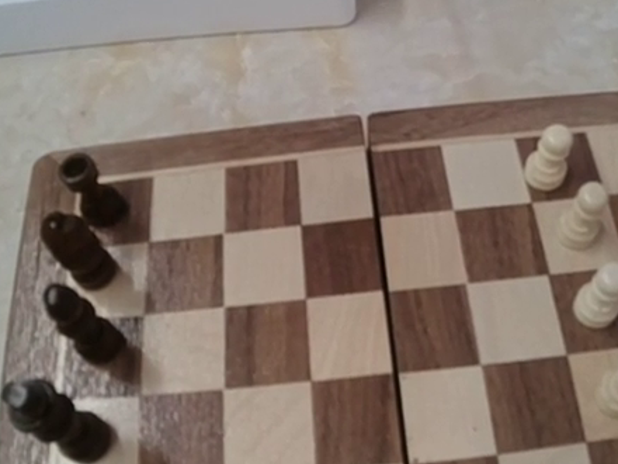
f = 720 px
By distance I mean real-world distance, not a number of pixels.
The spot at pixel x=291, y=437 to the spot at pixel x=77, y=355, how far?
8.5 cm
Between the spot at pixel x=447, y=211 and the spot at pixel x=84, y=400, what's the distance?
14.9 cm
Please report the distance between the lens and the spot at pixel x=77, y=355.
25.4 cm
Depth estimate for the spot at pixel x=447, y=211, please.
26.6 cm
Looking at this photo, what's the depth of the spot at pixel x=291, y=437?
23.0 cm
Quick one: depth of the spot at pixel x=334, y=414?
23.3 cm
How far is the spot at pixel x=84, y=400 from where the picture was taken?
24.5 cm
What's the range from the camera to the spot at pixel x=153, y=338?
25.4 cm
